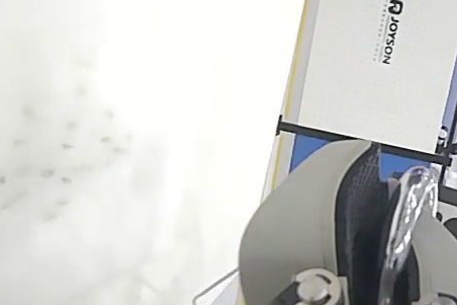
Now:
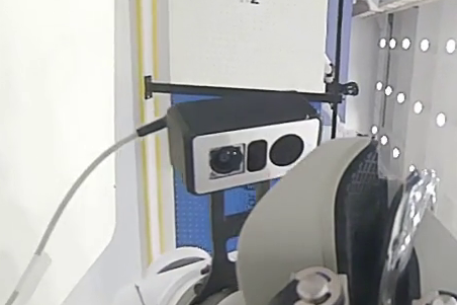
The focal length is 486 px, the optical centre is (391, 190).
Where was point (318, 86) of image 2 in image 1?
[430, 146]
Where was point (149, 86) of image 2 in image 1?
[280, 125]
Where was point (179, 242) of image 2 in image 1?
hidden
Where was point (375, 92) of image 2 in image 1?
out of view
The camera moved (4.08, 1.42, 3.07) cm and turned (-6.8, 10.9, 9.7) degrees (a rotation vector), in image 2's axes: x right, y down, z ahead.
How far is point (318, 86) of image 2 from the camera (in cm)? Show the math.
In image 1: (430, 146)
Lens distortion: small
Without the rotation = (430, 146) rotated by (6.8, -10.9, -9.7) degrees = (324, 89)
Shift in x = 324 - 318 = 6 px, too small to triangulate
Estimated depth ≈ 311.9 cm
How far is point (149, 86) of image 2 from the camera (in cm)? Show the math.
In image 1: (280, 125)
Lens distortion: small
Without the rotation = (280, 125) rotated by (6.8, -10.9, -9.7) degrees = (158, 89)
Shift in x = 158 - 149 = 9 px, too small to triangulate
Estimated depth ≈ 296.4 cm
